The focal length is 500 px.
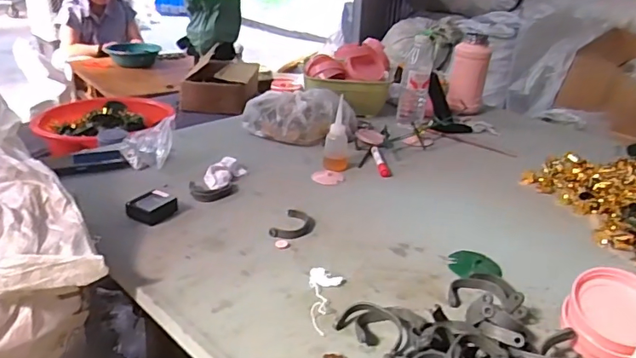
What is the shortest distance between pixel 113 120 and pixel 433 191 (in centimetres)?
87.6

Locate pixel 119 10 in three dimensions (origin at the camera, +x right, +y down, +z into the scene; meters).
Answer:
(-1.056, -0.895, 2.631)

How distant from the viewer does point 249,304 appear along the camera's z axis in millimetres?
624

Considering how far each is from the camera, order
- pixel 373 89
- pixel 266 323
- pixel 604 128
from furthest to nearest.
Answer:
pixel 604 128 > pixel 373 89 > pixel 266 323

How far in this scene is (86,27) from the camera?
2549 mm

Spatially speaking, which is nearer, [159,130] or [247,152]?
[159,130]

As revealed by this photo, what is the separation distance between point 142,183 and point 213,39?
130.5 centimetres

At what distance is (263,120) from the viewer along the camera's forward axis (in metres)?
1.094

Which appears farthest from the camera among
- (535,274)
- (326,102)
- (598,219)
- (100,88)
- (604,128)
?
(100,88)

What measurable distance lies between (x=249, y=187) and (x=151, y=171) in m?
0.192

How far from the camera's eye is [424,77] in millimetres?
1173

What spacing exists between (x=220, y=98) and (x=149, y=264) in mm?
1144

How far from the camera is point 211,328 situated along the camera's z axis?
583 millimetres

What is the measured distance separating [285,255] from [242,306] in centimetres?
12.3

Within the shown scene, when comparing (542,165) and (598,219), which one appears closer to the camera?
(598,219)

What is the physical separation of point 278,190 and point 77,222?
0.353 m

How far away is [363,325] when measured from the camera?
595 mm

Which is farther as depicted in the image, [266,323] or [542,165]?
[542,165]

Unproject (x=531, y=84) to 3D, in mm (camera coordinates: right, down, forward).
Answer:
(1116, -491, 2575)

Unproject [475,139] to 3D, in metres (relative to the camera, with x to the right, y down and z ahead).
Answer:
(0.375, -0.094, 1.178)

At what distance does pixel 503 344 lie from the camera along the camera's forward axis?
0.540 meters

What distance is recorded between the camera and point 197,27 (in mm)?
2045

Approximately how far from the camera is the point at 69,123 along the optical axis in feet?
4.456
